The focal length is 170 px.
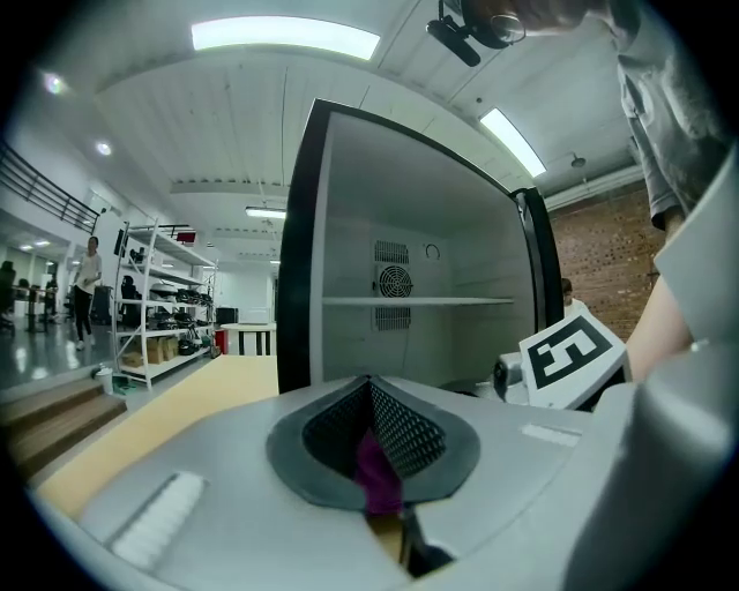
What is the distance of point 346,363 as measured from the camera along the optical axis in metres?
0.324

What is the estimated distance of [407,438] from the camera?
6.8cm

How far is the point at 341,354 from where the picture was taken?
32.1cm

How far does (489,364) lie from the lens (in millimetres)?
321

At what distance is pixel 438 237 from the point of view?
17.34 inches

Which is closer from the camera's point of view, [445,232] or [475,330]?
[475,330]

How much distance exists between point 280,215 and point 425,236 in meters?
2.696

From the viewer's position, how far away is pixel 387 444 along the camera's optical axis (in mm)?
79

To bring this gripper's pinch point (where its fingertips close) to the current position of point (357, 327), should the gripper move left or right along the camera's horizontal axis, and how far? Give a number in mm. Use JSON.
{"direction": "left", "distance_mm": 31}

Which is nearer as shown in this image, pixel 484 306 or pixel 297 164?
pixel 297 164

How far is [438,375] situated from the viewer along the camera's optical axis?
15.71 inches

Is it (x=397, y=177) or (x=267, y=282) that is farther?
(x=267, y=282)

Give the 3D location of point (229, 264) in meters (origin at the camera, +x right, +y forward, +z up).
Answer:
(-3.601, 3.753, 0.728)

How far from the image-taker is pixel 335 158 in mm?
193

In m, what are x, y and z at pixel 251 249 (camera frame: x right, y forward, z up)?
(-2.953, 3.814, 1.086)

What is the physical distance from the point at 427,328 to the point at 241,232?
4.423m

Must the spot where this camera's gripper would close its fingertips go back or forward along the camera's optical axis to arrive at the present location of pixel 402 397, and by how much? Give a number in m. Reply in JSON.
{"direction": "back", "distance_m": 0.031}

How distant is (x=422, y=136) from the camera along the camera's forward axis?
0.180 meters

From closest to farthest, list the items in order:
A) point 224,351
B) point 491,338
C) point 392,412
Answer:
point 392,412 → point 491,338 → point 224,351

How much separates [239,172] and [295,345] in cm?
291.7

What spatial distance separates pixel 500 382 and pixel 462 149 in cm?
252.4

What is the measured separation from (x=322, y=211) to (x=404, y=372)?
36.6 centimetres

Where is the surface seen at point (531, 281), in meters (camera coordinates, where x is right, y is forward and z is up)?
(0.305, 0.256, 0.023)

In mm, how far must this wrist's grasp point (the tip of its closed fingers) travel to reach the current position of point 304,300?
70

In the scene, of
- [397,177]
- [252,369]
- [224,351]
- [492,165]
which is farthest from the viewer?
[224,351]

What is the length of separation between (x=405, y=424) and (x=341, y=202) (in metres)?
0.333

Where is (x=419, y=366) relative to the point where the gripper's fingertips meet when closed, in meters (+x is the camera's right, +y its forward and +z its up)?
(0.113, 0.277, -0.122)
